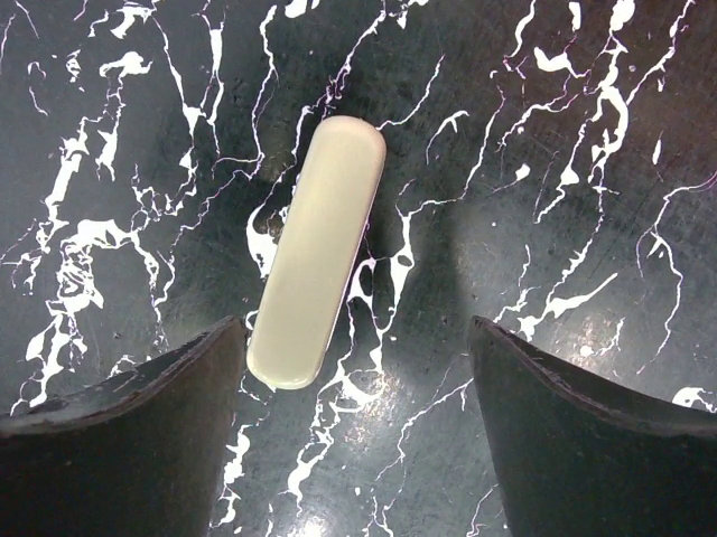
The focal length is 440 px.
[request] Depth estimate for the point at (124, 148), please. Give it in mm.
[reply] Approx. 199 millimeters.
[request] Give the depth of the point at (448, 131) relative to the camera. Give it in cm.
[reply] Approx. 19.4 centimeters.
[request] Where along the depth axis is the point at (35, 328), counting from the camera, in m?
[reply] Approx. 0.214 meters.
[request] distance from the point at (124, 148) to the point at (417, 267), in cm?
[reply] Approx. 14.5 centimeters.
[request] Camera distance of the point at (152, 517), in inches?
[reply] Approx. 3.2 inches.
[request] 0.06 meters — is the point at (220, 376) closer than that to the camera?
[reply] No.
